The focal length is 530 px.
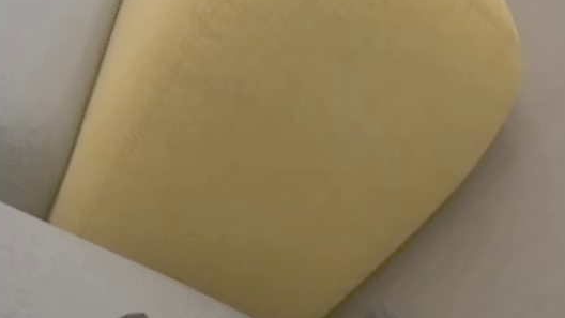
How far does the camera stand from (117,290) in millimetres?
355

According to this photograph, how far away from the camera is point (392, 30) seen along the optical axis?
43.2cm

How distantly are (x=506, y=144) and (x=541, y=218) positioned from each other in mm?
99

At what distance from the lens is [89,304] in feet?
1.053

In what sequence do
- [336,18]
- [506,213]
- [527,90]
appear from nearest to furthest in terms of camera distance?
1. [336,18]
2. [506,213]
3. [527,90]

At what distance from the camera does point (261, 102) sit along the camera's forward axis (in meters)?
0.435

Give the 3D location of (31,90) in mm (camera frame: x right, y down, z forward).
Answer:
(-258, -70, 556)

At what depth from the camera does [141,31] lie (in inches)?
18.69

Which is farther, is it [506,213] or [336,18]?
[506,213]

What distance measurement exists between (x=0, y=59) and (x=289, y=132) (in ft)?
1.027

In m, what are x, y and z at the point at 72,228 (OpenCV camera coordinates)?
(-0.201, 0.064, 0.492)

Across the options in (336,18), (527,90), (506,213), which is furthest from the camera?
(527,90)

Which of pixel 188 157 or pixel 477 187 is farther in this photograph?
pixel 477 187

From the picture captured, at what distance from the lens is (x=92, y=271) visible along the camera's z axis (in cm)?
35.6

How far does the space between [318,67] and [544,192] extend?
22.2 cm

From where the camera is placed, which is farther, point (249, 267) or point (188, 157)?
point (249, 267)

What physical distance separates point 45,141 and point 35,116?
27 mm

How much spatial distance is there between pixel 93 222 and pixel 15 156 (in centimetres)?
10.4

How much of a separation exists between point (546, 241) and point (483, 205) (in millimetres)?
81

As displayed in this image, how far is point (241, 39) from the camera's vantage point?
0.418 m

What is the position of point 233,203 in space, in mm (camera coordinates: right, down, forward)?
(-44, 40, 476)

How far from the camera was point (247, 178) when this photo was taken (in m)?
0.464

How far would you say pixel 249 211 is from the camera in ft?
1.579
